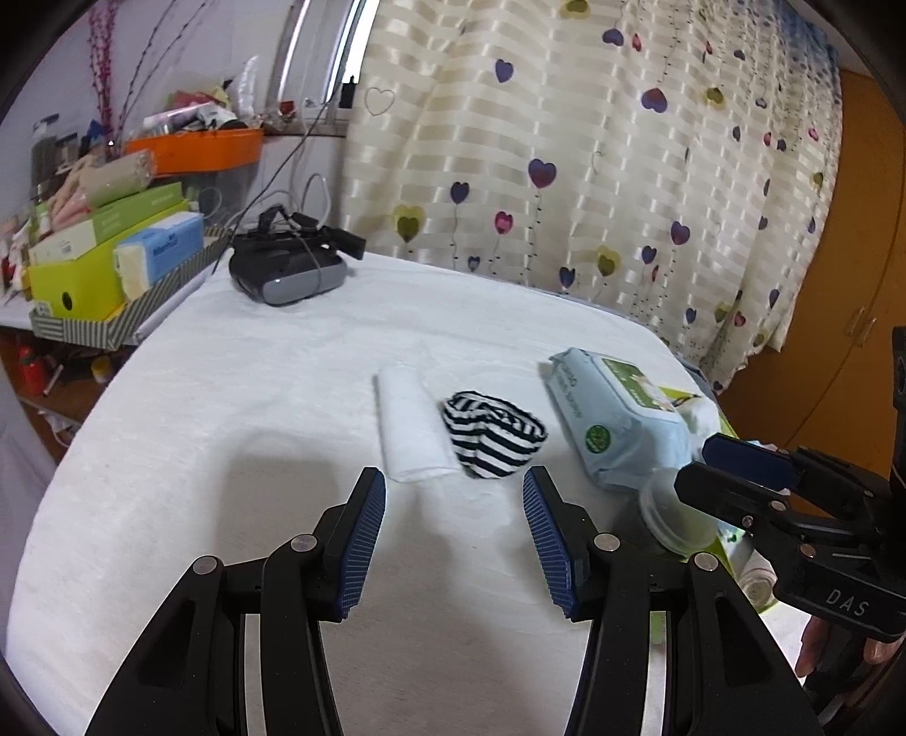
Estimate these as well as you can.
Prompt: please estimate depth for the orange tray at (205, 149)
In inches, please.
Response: Somewhere near 15.1 in.

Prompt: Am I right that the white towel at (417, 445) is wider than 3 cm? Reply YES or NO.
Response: YES

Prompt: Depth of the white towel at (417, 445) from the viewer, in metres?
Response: Somewhere near 0.234 m.

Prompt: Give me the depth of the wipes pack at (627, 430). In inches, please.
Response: Estimated at 9.6 in.

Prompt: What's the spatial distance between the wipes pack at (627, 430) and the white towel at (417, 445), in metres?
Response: Roughly 0.160 m.

